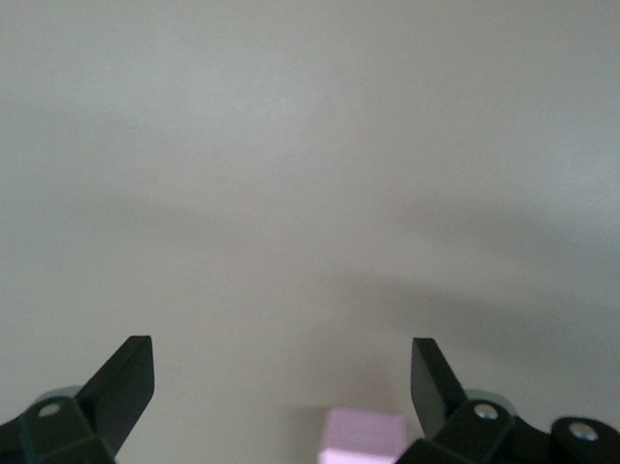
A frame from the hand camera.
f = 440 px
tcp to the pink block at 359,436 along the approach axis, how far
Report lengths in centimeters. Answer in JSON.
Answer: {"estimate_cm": 18}
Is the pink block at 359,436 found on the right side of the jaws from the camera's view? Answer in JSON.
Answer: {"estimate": true}
